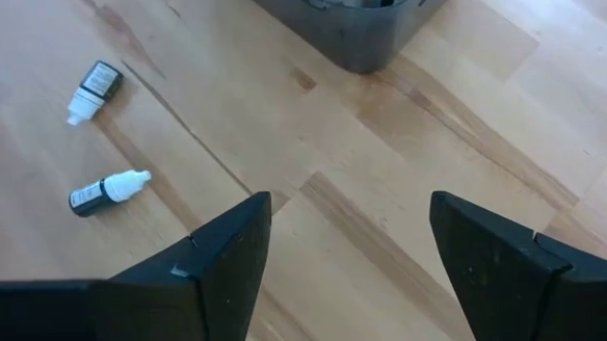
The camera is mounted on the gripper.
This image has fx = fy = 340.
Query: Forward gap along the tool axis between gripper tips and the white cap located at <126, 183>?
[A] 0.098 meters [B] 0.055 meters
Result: A
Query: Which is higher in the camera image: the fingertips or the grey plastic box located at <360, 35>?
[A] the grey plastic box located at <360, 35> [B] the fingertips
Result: A
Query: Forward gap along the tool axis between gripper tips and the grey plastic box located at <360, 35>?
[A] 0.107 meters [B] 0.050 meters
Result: A
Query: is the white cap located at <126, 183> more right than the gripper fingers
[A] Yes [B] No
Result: B
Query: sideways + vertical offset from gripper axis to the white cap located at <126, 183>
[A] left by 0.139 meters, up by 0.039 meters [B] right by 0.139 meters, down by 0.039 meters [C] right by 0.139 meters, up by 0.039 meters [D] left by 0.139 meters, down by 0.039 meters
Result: D
